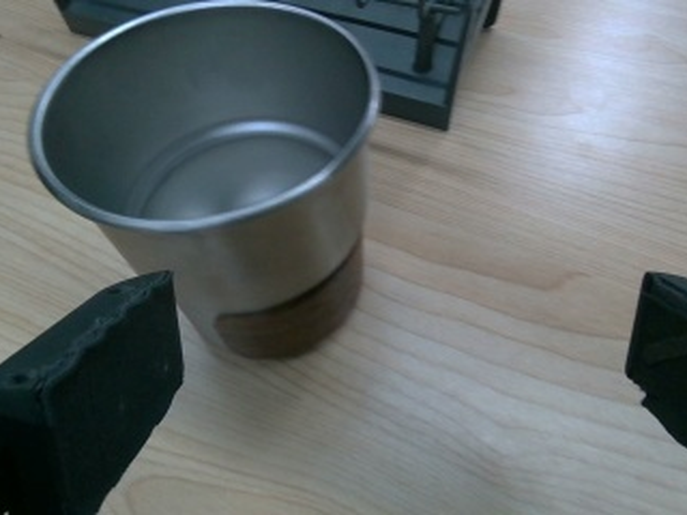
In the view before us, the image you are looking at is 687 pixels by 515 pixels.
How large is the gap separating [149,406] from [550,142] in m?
0.199

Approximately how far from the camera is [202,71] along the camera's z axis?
0.142 m

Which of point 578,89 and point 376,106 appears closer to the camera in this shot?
point 376,106

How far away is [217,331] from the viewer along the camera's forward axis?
13.9 centimetres

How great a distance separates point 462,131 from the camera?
8.51 inches

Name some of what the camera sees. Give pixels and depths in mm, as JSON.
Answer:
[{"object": "steel cup", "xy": [222, 170], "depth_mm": 164}]

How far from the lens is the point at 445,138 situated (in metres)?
0.214

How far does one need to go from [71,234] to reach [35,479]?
15.8cm

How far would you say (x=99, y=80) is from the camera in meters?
0.123

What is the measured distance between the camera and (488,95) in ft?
0.754

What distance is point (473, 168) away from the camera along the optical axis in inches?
8.01

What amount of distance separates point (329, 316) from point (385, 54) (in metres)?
0.138

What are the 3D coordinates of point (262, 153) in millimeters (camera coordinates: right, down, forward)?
(-27, -36, 161)

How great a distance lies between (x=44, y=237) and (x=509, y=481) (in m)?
0.196

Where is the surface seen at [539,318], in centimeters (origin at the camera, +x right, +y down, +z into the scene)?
(7.0, 2.2, 16.3)

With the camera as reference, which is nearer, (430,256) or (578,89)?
(430,256)

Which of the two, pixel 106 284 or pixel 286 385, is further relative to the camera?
pixel 106 284

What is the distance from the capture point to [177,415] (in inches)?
5.96
